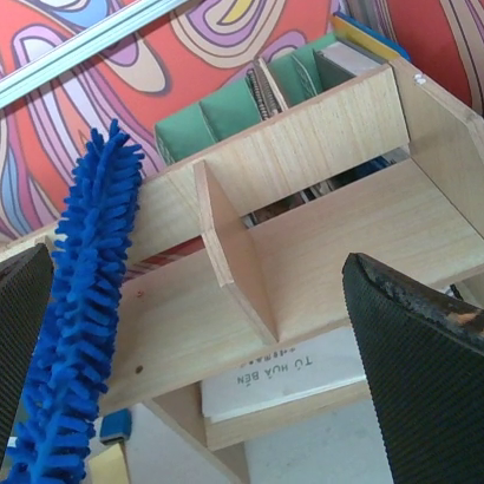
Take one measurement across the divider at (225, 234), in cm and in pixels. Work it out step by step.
Physical size ≈ 16.7 cm
Edges: (198, 161), (265, 342)
Apparent size = √((265 - 198)² + (342 - 161)²) = 193 px
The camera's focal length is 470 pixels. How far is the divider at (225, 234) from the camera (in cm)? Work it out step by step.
Distance from the camera = focal length × physical size / apparent size = 470 × 16.7 / 193 = 40.7 cm
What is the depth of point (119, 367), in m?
0.445
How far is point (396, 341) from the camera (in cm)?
11.0
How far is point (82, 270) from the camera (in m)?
0.350
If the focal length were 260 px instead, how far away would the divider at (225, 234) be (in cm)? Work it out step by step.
Distance from the camera = focal length × physical size / apparent size = 260 × 16.7 / 193 = 22.5 cm
